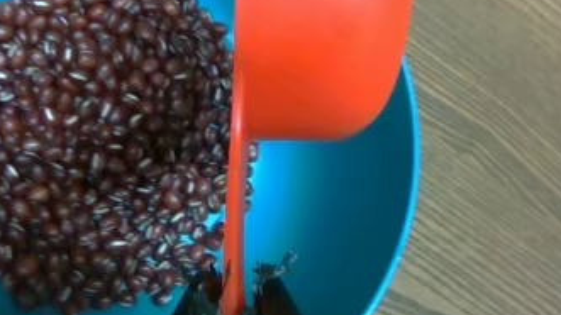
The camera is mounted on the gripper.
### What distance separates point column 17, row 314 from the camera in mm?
Approx. 171 millimeters.

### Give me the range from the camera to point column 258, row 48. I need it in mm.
Approx. 91 millimeters.

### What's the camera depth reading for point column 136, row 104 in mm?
Approx. 189 millimeters.

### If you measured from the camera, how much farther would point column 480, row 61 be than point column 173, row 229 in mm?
Approx. 133 millimeters.

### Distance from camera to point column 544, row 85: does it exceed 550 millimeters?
No.

